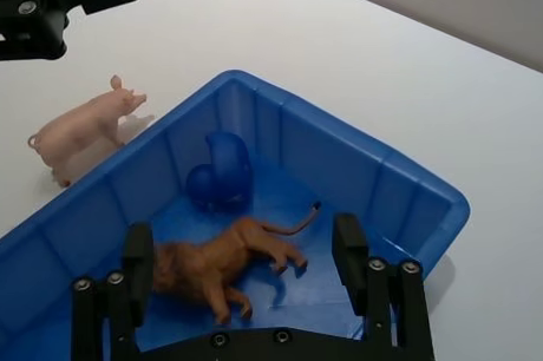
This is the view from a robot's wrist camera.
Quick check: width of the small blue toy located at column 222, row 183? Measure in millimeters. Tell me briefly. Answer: Something like 42 mm.
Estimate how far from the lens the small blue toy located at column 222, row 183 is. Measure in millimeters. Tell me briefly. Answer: About 313 mm from the camera.
